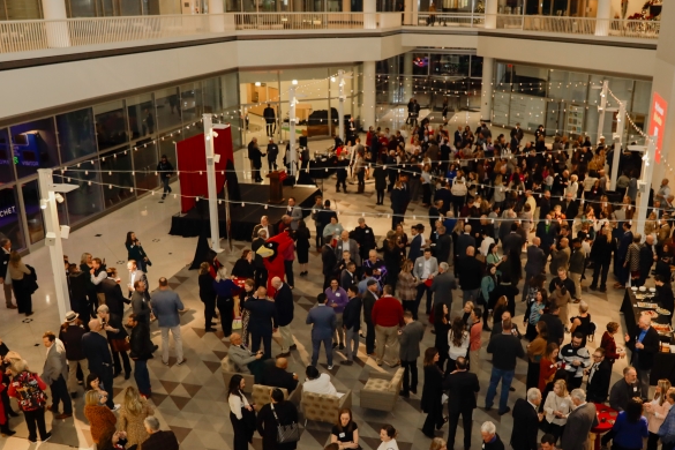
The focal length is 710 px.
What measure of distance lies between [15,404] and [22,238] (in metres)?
7.21

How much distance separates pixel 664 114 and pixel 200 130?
1459cm

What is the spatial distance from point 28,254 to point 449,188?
32.9ft

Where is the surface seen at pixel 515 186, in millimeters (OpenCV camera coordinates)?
(4586, -995, 18229)

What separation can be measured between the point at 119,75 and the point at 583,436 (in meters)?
14.6

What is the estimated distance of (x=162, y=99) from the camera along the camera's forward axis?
2196 centimetres

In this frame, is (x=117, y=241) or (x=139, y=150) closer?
(x=117, y=241)

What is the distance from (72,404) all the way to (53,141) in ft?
28.7

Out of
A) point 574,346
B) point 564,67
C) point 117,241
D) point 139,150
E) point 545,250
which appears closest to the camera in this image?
point 574,346

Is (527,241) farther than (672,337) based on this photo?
Yes

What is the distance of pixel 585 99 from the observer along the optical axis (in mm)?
27473

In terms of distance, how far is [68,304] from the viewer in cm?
1106

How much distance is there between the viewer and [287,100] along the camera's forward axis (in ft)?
92.1

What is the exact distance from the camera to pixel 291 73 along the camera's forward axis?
2783cm

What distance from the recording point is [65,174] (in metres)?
17.9

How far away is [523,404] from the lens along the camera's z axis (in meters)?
7.79

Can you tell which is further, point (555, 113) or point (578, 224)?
point (555, 113)

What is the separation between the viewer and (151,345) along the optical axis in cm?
999

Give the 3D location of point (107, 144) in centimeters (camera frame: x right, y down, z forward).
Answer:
(-595, -206, 1923)

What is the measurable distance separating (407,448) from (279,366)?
6.45ft

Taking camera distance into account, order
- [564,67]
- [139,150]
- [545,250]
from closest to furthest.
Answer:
[545,250] < [139,150] < [564,67]

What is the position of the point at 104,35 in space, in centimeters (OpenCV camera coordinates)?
(-564, -459, 1812)

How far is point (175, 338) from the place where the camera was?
11.0 m
